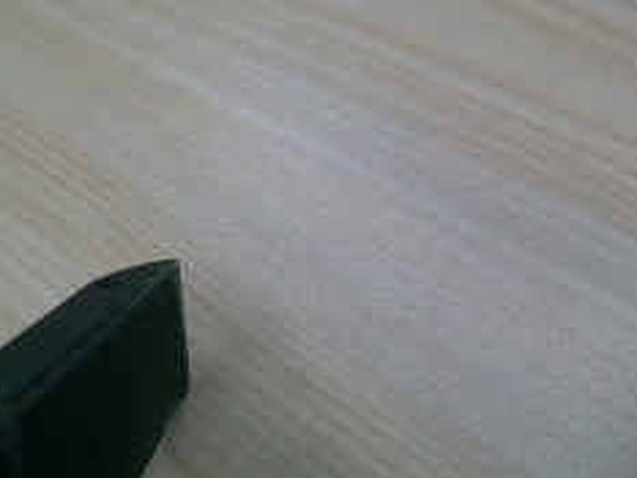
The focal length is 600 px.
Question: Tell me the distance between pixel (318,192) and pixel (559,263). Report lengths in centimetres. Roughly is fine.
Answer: 5 cm

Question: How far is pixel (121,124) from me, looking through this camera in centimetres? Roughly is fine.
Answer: 13 cm

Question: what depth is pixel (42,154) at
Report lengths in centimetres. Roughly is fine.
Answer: 13 cm

